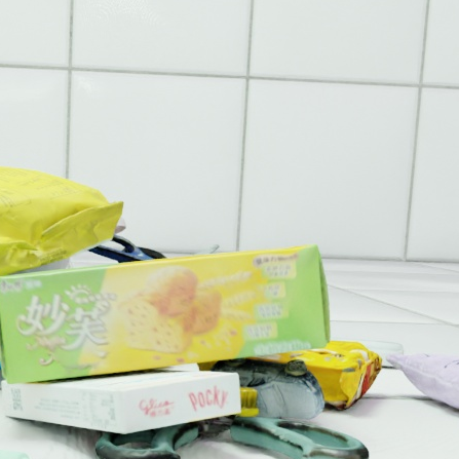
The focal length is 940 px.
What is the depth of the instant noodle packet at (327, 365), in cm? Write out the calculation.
Edges: (201, 369), (359, 342)
True span ≈ 12.7 cm
Span in pixels = sqrt((359 - 201)^2 + (369 - 342)^2) = 160 px
Depth = focal length * true span / span in pixels = 940 * 12.7 / 160 = 74.6 cm
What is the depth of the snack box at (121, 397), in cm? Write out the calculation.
Edges: (3, 411), (241, 395)
True span ≈ 15.1 cm
Span in pixels = sqrt((241 - 3)^2 + (411 - 395)^2) = 239 px
Depth = focal length * true span / span in pixels = 940 * 15.1 / 239 = 59.4 cm
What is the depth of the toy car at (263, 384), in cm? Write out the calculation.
Edges: (212, 368), (323, 407)
True span ≈ 8.3 cm
Span in pixels = sqrt((323 - 212)^2 + (407 - 368)^2) = 118 px
Depth = focal length * true span / span in pixels = 940 * 8.3 / 118 = 66.1 cm
